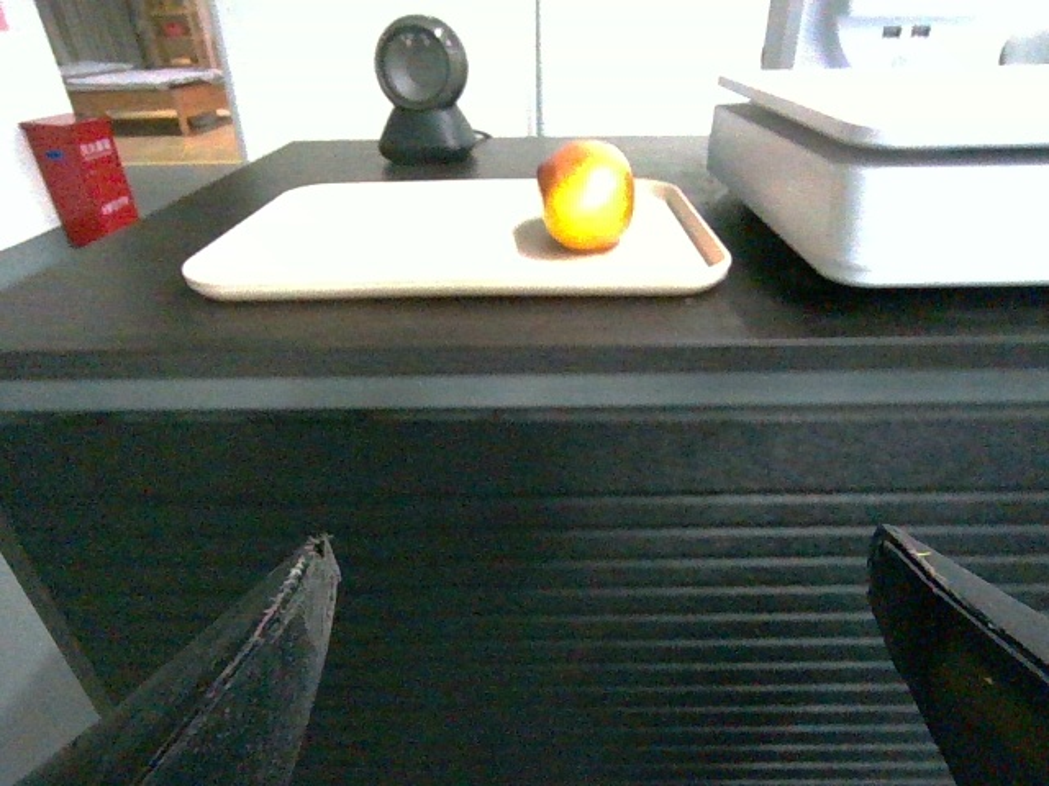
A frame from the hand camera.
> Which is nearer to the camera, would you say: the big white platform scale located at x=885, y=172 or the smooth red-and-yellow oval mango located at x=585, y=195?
the big white platform scale
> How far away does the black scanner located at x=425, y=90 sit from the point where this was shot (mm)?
roughly 661mm
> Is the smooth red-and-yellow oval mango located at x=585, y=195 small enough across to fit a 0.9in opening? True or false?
false
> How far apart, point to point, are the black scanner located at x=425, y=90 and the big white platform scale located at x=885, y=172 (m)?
roughly 0.503m
